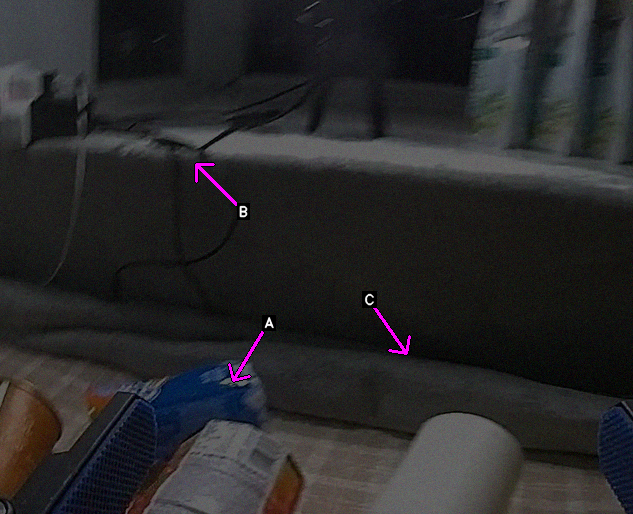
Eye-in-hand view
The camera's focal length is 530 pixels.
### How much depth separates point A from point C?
2.2 inches.

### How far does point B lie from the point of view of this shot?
16.8 inches.

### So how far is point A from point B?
7.0 inches.

